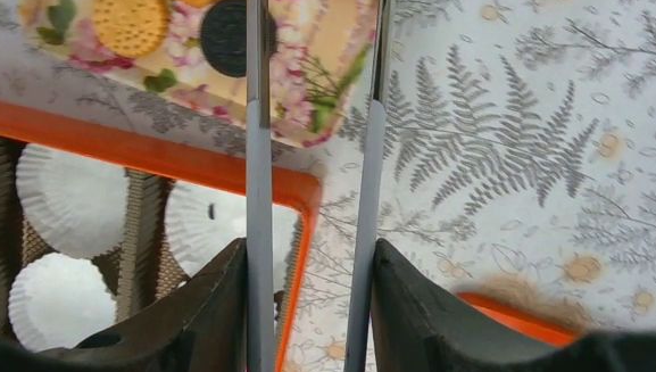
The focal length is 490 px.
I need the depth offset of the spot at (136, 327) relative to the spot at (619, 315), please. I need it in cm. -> -24.9
